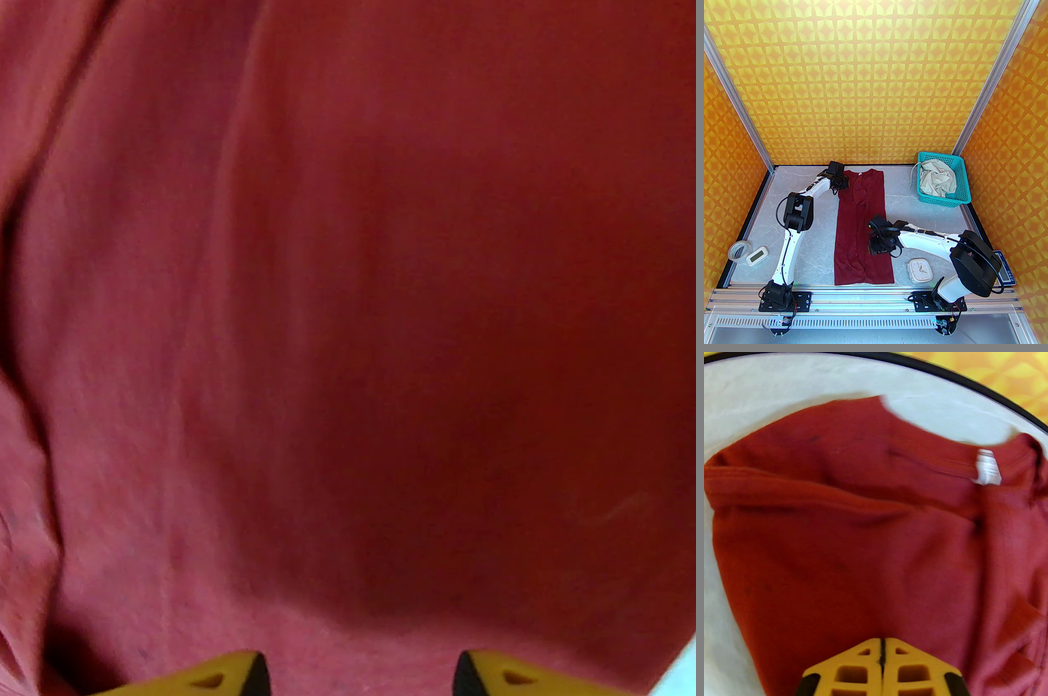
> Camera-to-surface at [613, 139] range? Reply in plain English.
Looking through the camera, the surface at [613, 139] is about 0.085 m away.
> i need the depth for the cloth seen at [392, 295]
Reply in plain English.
The estimated depth of the cloth seen at [392, 295] from the camera is 0.098 m.
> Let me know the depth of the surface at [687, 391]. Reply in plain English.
The surface at [687, 391] lies at roughly 0.088 m from the camera.
